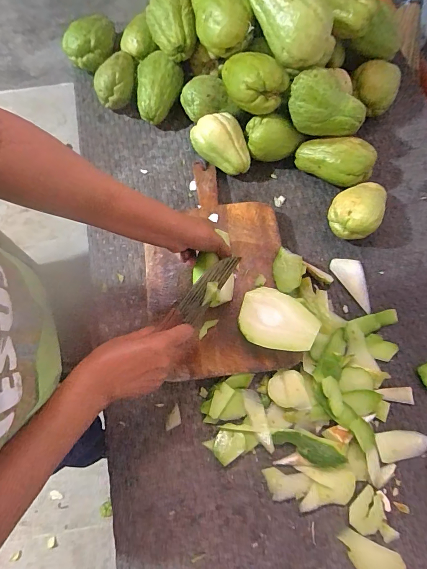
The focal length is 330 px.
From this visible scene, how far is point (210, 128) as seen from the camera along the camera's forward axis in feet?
1.919

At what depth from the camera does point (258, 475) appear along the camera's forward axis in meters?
0.473

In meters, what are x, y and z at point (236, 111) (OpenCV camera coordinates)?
(0.044, -0.327, 0.623)

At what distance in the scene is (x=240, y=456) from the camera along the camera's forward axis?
0.481 m

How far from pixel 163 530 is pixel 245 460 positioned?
143 millimetres

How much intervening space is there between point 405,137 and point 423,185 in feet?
0.374

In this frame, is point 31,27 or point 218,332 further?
point 31,27

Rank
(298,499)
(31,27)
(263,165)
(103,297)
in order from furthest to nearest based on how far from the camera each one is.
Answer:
(31,27)
(263,165)
(103,297)
(298,499)

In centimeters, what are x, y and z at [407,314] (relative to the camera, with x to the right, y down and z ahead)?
(32.8, 5.1, 55.6)

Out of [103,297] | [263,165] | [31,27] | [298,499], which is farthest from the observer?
[31,27]

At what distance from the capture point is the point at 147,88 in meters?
0.625

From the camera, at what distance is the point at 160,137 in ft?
2.213

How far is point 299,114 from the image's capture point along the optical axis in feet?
1.849

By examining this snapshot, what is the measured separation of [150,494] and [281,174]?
59.2 cm

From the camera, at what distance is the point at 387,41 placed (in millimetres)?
606

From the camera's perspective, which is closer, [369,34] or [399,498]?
[399,498]

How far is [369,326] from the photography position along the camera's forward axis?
1.742 ft

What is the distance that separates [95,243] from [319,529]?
0.566 meters

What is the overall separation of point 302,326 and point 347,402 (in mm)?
132

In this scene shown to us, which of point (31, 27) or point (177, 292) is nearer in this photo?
point (177, 292)

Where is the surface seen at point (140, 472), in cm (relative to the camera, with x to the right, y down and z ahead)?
(-10.6, 27.3, 47.6)

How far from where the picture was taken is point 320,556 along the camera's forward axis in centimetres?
43.6

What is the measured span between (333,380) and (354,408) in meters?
0.049
